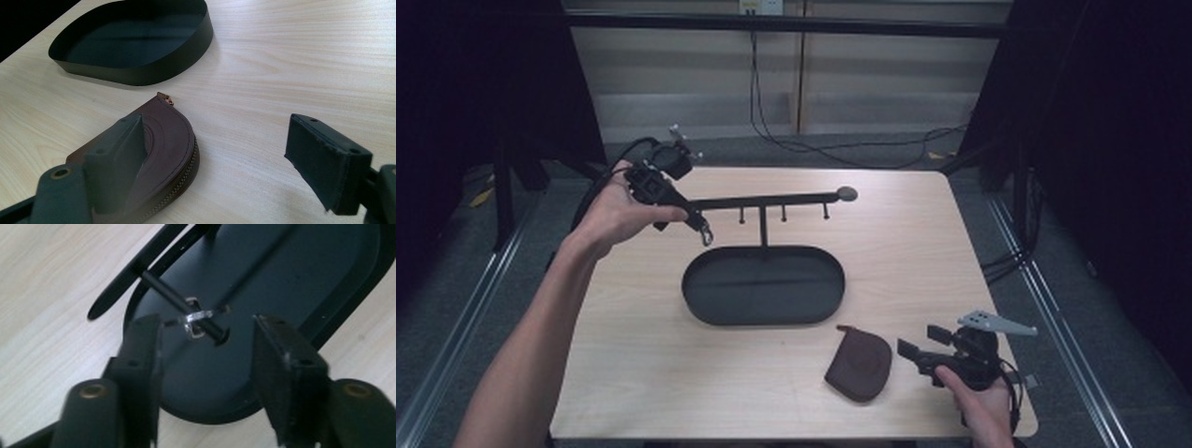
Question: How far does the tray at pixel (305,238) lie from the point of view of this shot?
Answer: roughly 31.1 cm

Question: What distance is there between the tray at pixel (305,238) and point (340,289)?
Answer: roughly 6.0 cm

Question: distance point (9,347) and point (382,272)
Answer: roughly 36.0 cm

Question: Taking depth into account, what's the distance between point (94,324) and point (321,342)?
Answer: roughly 21.1 cm

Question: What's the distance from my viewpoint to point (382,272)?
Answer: roughly 31.1 cm

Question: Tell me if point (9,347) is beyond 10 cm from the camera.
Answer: yes

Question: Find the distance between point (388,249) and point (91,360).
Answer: roughly 30.4 cm

